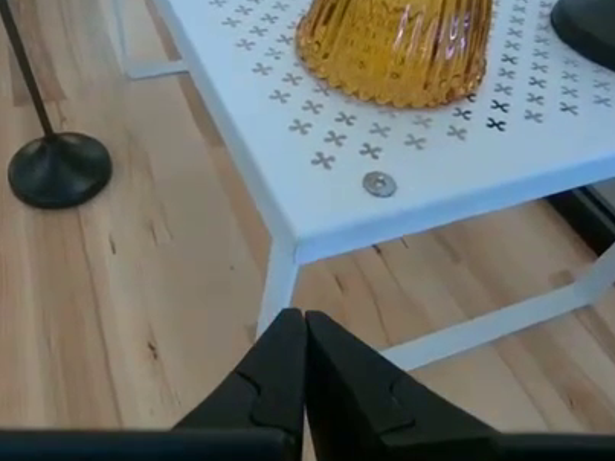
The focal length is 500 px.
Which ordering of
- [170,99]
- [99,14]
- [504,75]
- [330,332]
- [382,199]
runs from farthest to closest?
1. [99,14]
2. [170,99]
3. [504,75]
4. [382,199]
5. [330,332]

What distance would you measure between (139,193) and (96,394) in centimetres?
14.0

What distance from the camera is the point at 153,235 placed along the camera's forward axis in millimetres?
309

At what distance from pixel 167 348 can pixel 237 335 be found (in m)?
0.039

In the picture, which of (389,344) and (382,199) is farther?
(389,344)

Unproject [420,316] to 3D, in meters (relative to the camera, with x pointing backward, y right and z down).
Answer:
(-0.302, 0.066, 0.051)

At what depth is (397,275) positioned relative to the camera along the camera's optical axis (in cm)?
32.0

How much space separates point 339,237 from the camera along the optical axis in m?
0.135

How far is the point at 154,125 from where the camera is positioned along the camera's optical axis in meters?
0.374

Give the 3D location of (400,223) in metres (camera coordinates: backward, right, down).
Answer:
(-0.144, 0.026, -0.002)

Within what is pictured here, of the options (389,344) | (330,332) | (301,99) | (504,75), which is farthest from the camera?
(389,344)

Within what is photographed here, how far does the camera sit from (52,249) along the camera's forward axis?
290 millimetres

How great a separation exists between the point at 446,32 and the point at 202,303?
190mm

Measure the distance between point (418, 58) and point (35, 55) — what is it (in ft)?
1.234

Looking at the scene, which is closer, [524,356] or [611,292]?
[524,356]

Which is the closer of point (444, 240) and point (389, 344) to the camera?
point (389, 344)

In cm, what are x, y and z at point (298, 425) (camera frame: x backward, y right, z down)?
(-6.2, -0.1, 2.4)

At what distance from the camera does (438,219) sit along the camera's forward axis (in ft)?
0.497

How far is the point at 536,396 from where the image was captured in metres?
0.282

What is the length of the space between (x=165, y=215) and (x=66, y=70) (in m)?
0.184

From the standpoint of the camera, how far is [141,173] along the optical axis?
0.341 meters

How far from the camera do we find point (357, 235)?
13.8cm

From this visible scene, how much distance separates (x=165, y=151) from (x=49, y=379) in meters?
0.180
